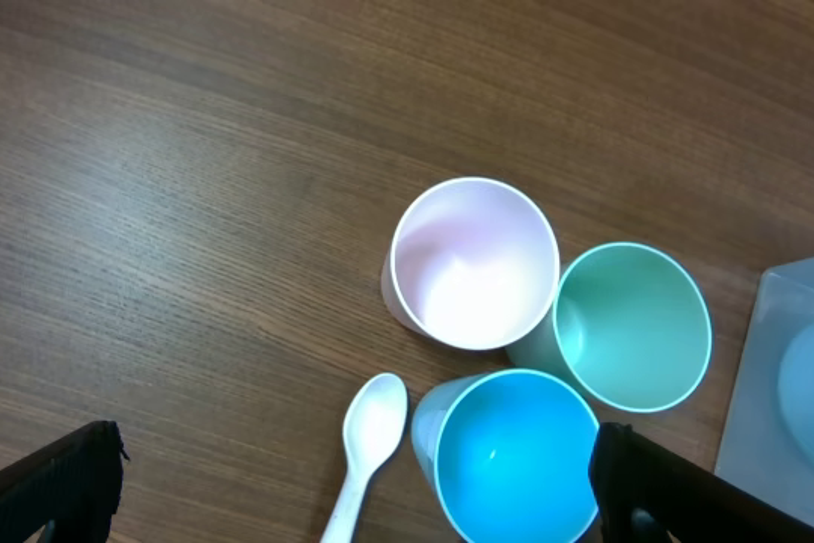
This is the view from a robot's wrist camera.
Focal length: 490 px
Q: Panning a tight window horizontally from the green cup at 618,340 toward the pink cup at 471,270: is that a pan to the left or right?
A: left
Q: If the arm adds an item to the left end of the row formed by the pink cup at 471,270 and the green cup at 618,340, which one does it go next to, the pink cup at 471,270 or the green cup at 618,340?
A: the pink cup
